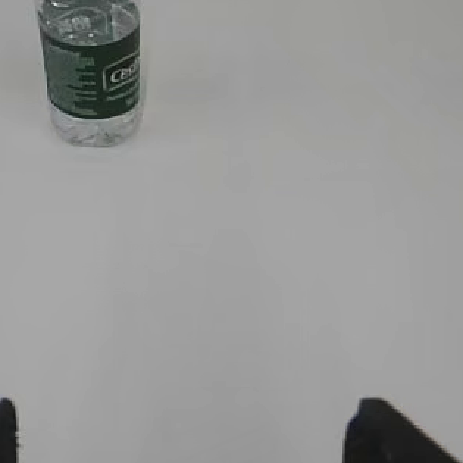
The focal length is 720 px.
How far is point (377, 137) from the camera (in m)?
0.49
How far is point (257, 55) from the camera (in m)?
0.54
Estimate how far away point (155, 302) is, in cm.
40.1
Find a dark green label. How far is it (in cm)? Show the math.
Location: (93, 80)
Edges: (46, 73), (138, 73)
Span in the image = 138 - 46 = 92 px
True span ≈ 5.6 cm
Distance = focal length * true span / span in the image = 720 * 5.6 / 92 = 43.8 cm
